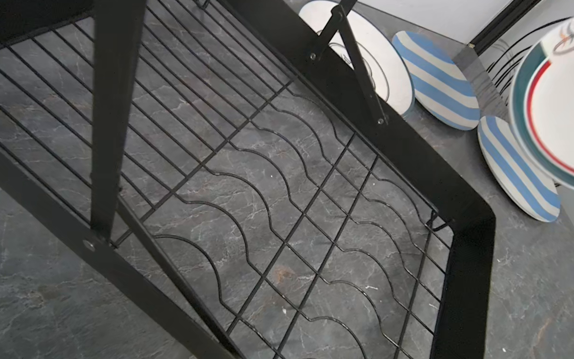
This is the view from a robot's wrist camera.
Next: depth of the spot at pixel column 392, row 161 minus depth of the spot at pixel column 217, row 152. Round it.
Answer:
3 inches
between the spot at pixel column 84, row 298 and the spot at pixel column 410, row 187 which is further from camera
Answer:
The spot at pixel column 410, row 187
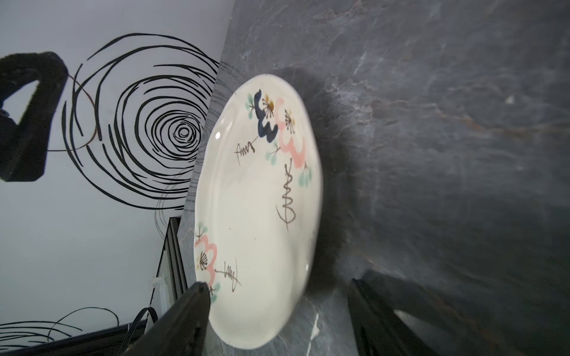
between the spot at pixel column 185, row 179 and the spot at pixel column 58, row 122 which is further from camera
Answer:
The spot at pixel column 185, row 179
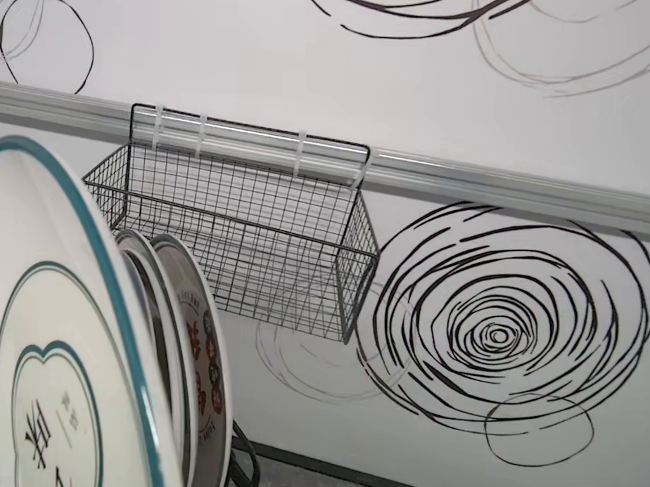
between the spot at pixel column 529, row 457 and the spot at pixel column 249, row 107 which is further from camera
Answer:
The spot at pixel column 529, row 457
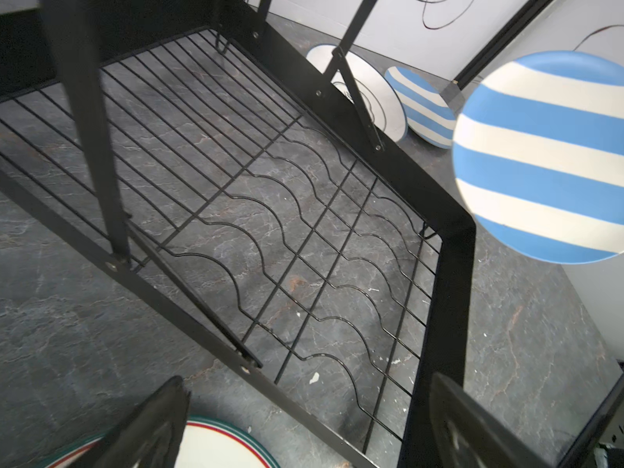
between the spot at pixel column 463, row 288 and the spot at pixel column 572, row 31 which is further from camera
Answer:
The spot at pixel column 572, row 31
